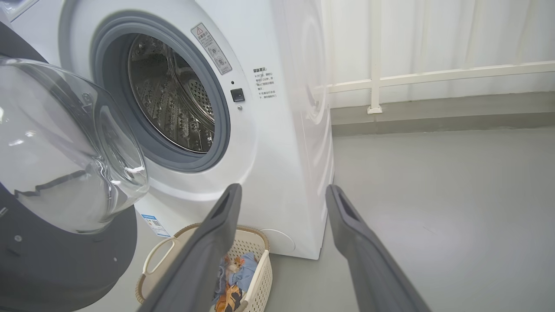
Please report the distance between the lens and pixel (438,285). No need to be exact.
47 centimetres
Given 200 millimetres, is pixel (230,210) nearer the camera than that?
yep
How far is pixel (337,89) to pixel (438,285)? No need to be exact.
104 centimetres
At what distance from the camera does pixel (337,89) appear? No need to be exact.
121 centimetres
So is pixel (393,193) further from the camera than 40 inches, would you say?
nope
